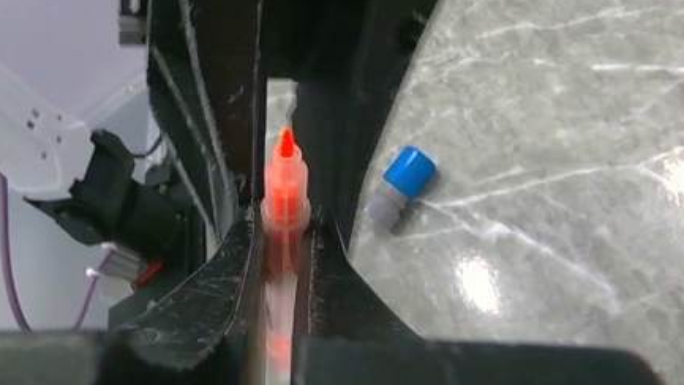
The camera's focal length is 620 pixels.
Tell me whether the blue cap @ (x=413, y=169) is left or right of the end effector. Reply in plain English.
Right!
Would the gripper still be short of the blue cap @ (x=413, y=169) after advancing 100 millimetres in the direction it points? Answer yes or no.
Yes
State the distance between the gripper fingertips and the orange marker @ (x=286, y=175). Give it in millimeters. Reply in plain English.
Around 28 millimetres to the orange marker @ (x=286, y=175).
